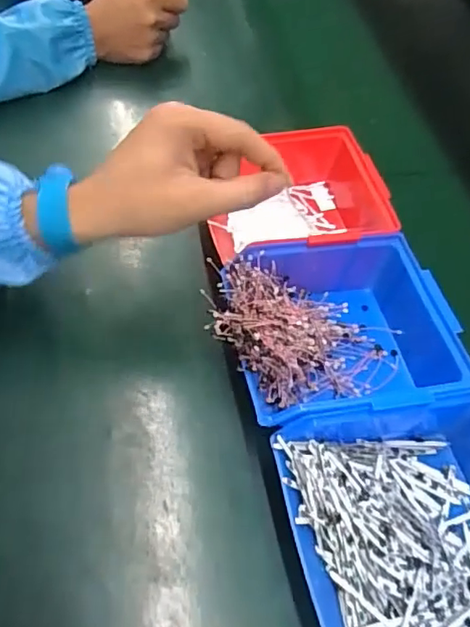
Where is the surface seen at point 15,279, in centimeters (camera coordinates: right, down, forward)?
(-14.4, -2.3, 33.2)

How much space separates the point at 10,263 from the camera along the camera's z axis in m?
0.325

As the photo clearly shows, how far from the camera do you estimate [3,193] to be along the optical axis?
1.010 feet

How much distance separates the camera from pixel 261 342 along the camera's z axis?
0.365 metres

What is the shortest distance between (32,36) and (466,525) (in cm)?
53.6

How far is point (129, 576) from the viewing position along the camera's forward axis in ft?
1.080

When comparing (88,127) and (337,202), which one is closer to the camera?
(337,202)

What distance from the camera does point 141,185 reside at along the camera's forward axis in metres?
0.300

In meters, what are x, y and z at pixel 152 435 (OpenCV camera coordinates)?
(-0.058, 0.079, 0.370)

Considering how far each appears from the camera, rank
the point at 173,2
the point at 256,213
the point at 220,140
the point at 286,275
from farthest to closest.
the point at 173,2
the point at 256,213
the point at 286,275
the point at 220,140

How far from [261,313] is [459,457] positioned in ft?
0.521

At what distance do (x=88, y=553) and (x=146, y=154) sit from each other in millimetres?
238

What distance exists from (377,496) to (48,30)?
49.1 cm

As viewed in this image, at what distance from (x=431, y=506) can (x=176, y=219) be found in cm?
24.1

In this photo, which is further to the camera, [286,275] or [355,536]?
[286,275]

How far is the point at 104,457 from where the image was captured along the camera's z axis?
35.9 cm

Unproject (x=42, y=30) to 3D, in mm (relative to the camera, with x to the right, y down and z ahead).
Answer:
(-192, -284, 476)

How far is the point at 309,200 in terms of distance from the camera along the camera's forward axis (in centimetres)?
49.6

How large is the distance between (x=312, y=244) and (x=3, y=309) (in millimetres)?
240

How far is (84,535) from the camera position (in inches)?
13.19

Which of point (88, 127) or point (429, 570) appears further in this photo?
point (88, 127)

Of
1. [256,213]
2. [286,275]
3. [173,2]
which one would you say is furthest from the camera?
[173,2]

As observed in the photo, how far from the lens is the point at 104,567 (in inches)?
12.93
